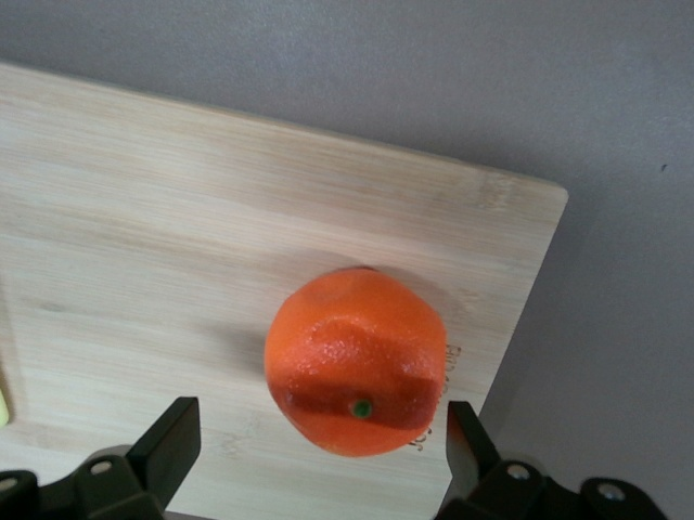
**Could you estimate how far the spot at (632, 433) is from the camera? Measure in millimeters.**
Somewhere near 240 mm.

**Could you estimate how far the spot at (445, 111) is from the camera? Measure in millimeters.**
Somewhere near 178 mm.

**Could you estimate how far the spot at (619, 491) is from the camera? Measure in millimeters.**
Somewhere near 95 mm.

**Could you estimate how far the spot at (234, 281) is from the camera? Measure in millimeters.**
Somewhere near 197 mm.

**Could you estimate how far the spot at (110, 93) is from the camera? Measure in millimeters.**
Somewhere near 169 mm.

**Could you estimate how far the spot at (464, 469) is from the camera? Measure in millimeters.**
Somewhere near 127 mm.

